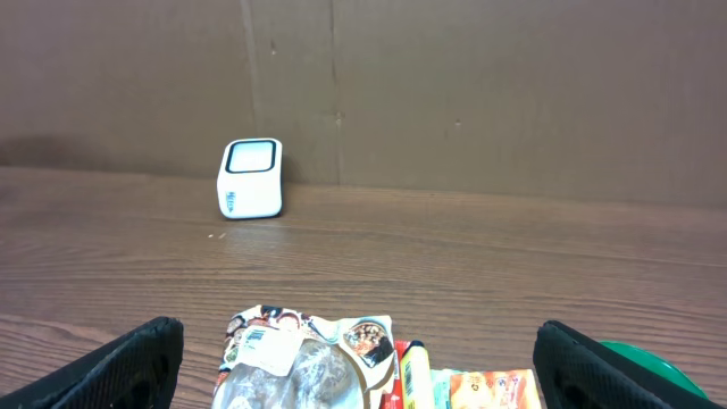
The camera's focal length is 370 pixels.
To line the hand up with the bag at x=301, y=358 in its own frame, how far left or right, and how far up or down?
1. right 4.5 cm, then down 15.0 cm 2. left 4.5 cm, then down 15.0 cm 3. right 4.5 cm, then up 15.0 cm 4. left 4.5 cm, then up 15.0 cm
2

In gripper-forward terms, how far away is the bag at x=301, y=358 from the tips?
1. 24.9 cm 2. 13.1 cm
2

